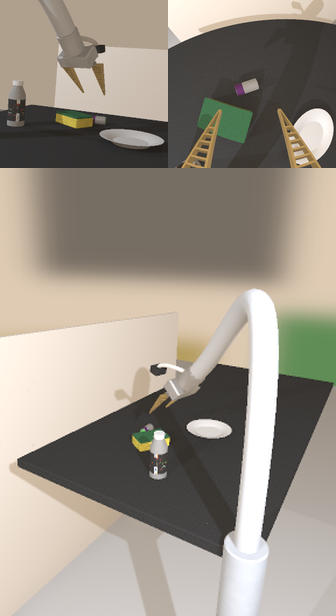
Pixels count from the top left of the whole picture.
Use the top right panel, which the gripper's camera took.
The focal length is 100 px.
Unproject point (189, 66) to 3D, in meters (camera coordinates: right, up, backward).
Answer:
(-0.182, 0.052, -0.240)

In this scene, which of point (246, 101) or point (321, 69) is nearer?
point (246, 101)

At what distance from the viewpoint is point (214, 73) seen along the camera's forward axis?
238 millimetres

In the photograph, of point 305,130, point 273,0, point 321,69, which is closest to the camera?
point 305,130

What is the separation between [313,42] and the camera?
11.15 inches

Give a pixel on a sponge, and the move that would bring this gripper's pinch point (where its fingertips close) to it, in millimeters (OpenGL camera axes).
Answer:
(229,120), offset (-42, -38, -60)

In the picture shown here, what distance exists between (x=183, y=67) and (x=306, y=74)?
36.4cm

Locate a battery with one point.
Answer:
(246,86)

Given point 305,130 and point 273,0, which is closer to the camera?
point 305,130

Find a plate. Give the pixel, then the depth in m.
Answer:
[314, 133], 0.207 m

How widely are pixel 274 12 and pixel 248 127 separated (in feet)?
2.381

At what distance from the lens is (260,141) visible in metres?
0.203

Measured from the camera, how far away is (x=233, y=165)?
183mm

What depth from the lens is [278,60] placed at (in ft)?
0.839

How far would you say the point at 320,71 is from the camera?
25.6cm

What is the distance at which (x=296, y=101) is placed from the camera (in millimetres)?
231

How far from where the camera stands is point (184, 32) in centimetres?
48.3

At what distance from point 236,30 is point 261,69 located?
0.507 feet

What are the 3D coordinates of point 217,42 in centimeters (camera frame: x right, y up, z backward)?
(-10.4, 12.5, -26.2)

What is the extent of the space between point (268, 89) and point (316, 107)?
15.0 centimetres
